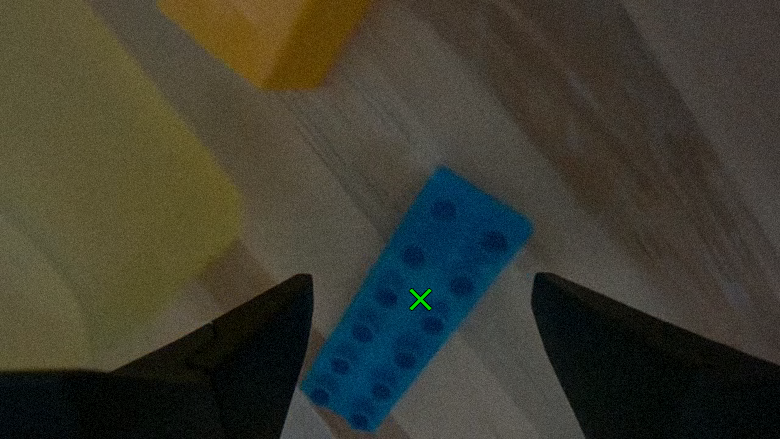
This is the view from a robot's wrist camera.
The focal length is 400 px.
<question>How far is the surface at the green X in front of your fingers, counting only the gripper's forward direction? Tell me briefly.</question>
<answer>0.6 cm along the approach axis.</answer>
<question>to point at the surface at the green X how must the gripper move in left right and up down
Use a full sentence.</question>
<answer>Move the gripper 0.2 cm to the left and 0.6 cm down.</answer>
